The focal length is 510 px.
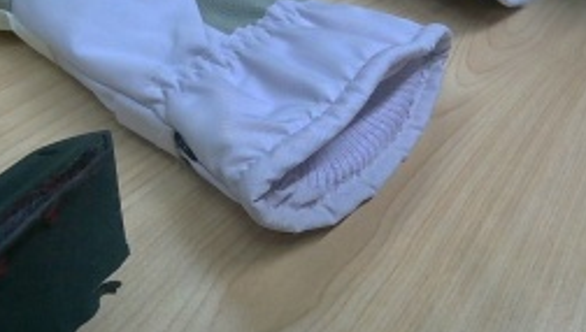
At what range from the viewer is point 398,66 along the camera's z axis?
15.3cm

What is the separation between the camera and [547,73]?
0.786 ft

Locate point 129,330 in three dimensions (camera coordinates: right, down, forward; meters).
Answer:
(-0.040, 0.041, 0.130)

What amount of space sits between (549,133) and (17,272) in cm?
20.1

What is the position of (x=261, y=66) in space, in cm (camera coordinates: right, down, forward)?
(-1.0, -3.1, 15.6)

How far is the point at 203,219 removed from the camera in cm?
15.7

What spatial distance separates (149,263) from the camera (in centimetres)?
14.5

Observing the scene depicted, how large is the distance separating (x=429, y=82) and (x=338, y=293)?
79 mm

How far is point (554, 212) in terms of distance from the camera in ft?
0.567

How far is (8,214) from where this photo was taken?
0.214 feet

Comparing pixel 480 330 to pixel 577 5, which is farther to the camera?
pixel 577 5

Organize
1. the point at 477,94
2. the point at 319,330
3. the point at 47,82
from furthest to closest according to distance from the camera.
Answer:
the point at 477,94
the point at 47,82
the point at 319,330

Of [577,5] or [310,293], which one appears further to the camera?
[577,5]

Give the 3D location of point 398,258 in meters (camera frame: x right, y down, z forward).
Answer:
(0.032, 0.028, 0.153)

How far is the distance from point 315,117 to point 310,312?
0.174 ft

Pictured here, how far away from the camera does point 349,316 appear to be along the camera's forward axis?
5.42 inches

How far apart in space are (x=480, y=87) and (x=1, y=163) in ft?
0.628

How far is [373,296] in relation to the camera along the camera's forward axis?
0.469 feet

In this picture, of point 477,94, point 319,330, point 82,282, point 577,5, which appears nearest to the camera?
point 82,282

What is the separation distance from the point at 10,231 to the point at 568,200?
6.91 inches

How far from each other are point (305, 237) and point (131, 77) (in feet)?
0.246

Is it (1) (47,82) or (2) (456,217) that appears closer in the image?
(2) (456,217)

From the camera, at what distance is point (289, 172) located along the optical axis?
5.46 inches
